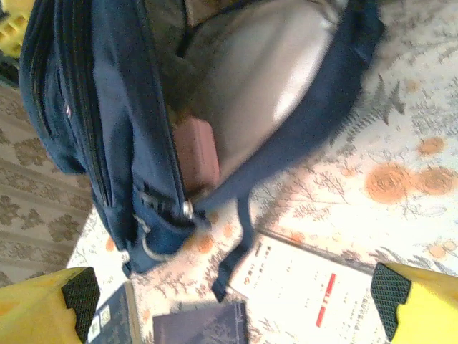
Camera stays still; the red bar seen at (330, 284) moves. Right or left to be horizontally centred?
left
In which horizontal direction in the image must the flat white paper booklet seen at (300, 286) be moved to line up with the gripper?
left
